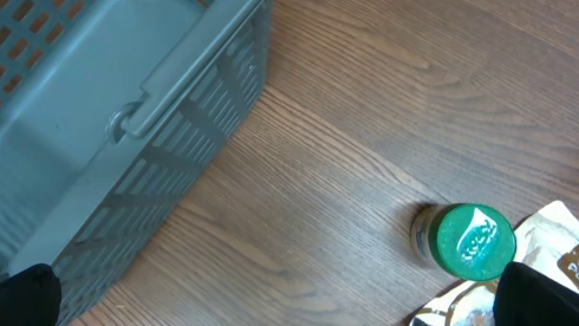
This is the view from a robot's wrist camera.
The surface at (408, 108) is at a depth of 44.1 centimetres.
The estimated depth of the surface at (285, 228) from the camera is 42.6 centimetres.
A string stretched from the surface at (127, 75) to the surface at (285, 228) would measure 24.9 centimetres.
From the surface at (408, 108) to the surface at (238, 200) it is 21.9 centimetres.
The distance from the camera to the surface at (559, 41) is 44.7 centimetres.
